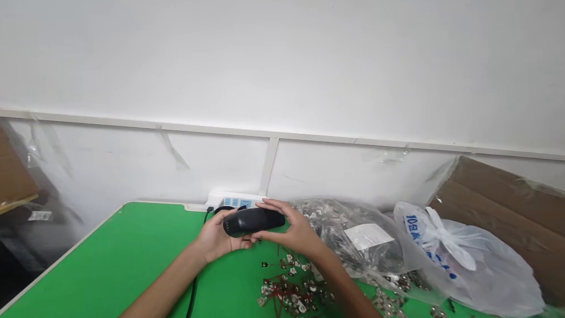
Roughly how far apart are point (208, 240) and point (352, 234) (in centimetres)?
34.7

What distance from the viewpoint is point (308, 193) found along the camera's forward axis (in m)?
0.62

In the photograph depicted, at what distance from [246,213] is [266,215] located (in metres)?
0.05

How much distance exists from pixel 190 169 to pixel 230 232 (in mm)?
283

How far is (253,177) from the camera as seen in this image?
1.796 ft

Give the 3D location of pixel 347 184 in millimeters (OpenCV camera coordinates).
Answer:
(212, 111, 625)

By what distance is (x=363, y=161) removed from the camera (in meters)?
0.58

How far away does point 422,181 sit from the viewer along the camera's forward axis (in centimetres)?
67.3

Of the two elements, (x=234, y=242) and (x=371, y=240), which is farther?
(x=371, y=240)

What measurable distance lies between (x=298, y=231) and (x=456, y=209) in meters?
0.62

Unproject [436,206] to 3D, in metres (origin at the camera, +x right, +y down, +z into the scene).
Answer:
(0.558, 0.227, 0.727)

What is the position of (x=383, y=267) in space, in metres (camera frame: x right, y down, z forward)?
(0.218, 0.315, 0.435)

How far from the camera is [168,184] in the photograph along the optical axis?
1.762 ft

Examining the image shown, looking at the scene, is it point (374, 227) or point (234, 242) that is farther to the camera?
point (374, 227)

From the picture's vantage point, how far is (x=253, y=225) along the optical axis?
34.6cm

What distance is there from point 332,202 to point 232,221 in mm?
349

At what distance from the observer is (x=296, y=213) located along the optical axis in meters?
0.36

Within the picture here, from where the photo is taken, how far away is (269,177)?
55.8cm

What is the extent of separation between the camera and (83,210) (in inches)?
23.16

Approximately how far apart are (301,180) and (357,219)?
203 millimetres
